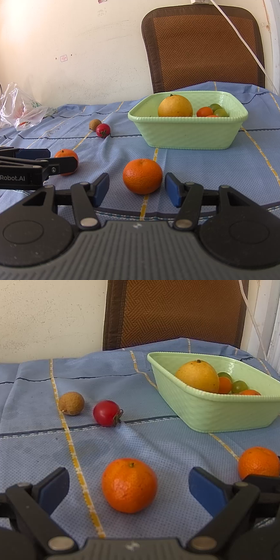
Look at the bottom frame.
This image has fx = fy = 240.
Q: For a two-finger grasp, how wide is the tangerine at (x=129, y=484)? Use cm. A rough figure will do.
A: around 4 centimeters
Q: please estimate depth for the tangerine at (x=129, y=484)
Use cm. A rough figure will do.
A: around 15 centimeters
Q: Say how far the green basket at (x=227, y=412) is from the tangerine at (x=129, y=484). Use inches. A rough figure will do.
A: around 6 inches
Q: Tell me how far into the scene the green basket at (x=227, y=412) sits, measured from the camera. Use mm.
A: around 240 millimeters
